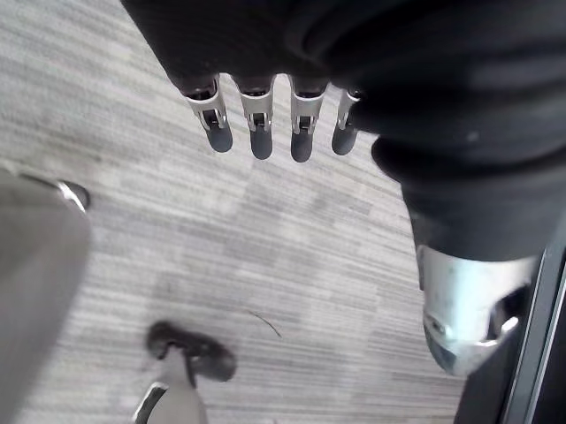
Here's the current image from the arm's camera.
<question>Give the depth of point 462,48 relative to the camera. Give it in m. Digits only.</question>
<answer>0.04</answer>
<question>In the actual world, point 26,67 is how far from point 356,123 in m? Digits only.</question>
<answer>0.60</answer>
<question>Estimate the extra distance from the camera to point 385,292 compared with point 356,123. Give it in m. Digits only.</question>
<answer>0.65</answer>
